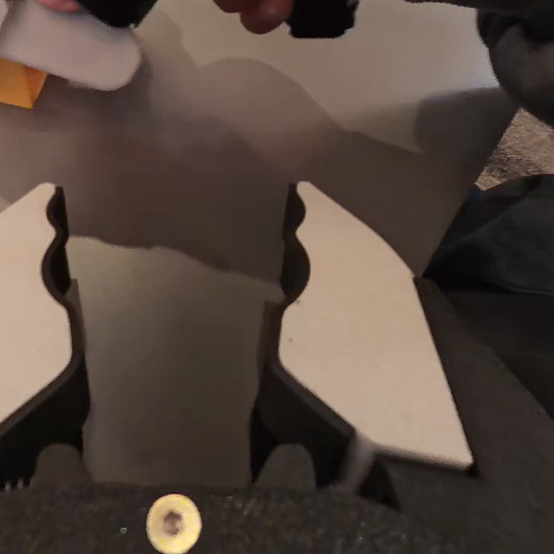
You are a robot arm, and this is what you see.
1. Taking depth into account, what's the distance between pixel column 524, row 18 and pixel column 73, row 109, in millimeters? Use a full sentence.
The real-world distance between pixel column 524, row 18 and pixel column 73, row 109 is approximately 172 mm.
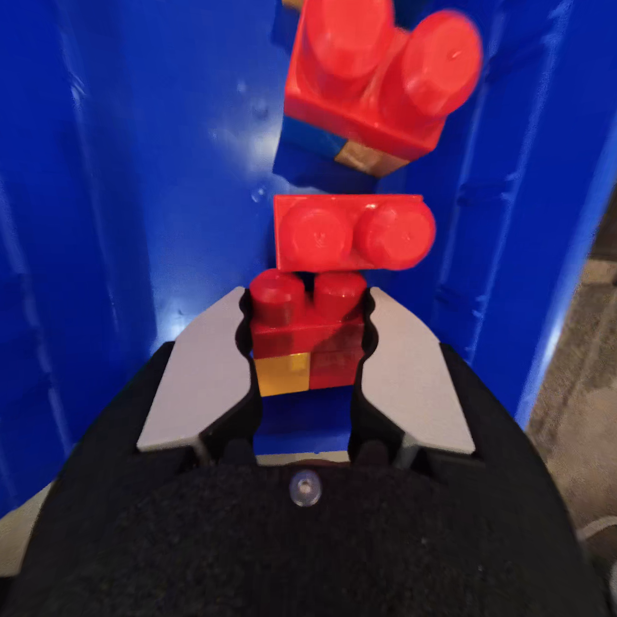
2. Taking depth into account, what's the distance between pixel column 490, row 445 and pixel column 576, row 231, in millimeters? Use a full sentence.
The real-world distance between pixel column 490, row 445 and pixel column 576, row 231 is approximately 70 mm.
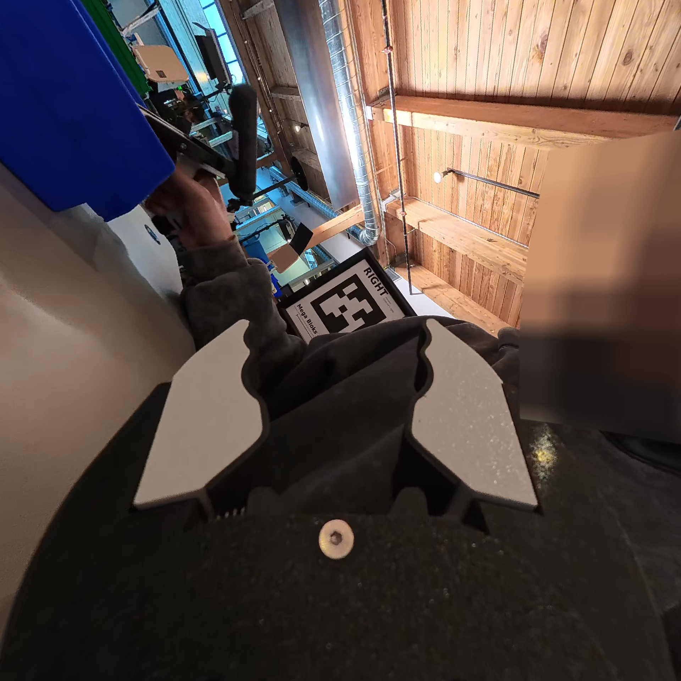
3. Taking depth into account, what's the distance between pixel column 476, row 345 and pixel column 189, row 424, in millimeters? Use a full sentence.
The real-world distance between pixel column 476, row 345 and pixel column 189, row 424 is approximately 353 mm.
